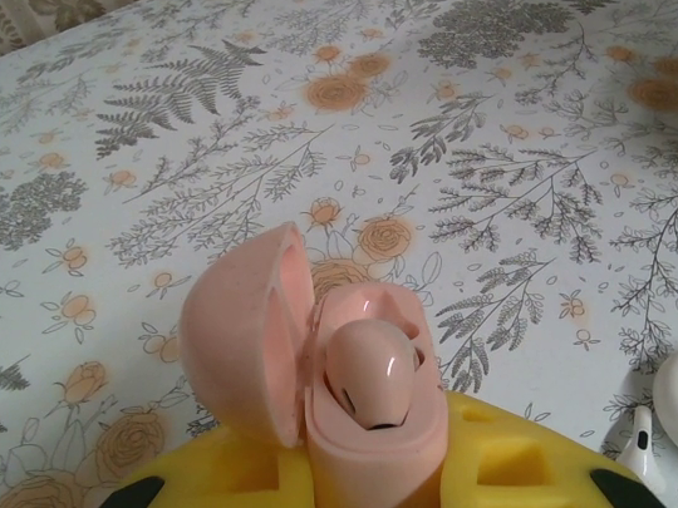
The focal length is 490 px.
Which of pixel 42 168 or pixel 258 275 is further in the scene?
pixel 42 168

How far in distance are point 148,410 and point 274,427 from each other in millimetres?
167

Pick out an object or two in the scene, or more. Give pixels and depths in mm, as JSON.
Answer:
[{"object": "charging case", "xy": [247, 340], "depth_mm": 62}]

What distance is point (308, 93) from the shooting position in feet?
1.146

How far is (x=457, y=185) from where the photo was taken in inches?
10.84

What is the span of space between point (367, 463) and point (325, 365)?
17mm

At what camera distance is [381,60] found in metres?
0.368

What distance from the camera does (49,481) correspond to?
19.6cm

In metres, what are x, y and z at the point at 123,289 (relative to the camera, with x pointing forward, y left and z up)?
(0.252, 0.108, -0.018)

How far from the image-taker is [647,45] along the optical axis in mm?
350

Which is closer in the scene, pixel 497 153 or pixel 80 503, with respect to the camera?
pixel 80 503

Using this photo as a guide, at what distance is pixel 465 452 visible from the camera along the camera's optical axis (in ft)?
0.228

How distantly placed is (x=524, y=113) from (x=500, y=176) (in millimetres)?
65

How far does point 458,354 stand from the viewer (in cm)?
21.0

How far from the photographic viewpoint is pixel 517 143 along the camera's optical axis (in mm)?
293

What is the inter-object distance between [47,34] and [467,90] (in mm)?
386

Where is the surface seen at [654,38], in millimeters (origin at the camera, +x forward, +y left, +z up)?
(356, -243, 167)

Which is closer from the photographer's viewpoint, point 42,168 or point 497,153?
point 497,153
